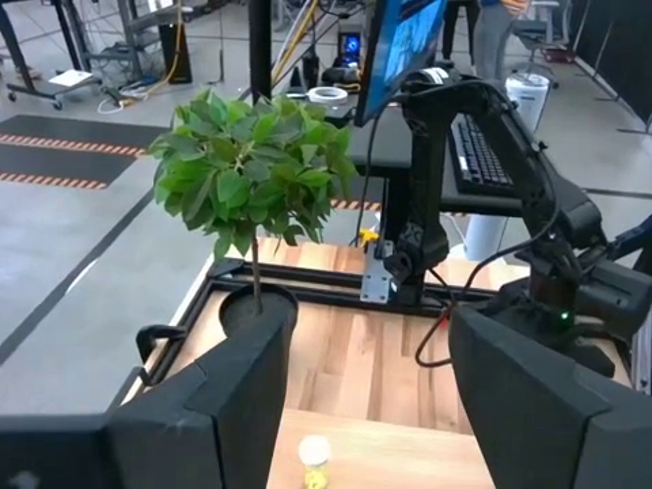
The Euclidean distance from pixel x=56, y=379 to the yellow bottle at x=315, y=459 measures 1.71 m.
The Euclidean distance from pixel x=109, y=266 to pixel x=10, y=163 measures 1.55 m.
The Euclidean distance from pixel x=106, y=128 to pixel x=22, y=40 measures 2.21 m.
